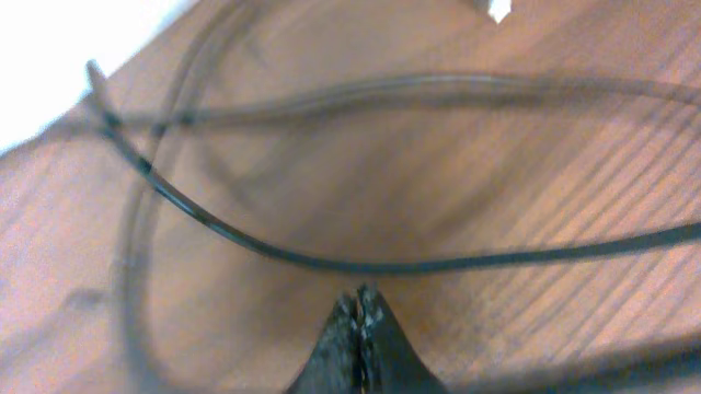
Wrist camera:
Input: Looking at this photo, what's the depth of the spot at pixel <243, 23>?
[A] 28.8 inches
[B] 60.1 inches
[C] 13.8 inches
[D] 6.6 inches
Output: D
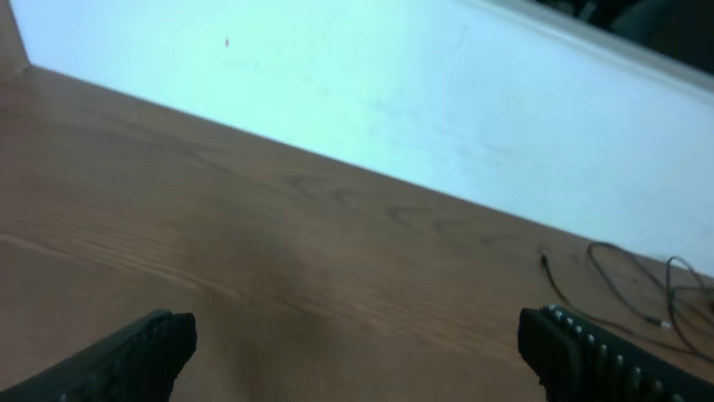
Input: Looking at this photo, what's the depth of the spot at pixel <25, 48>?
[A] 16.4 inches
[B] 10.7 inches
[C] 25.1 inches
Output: C
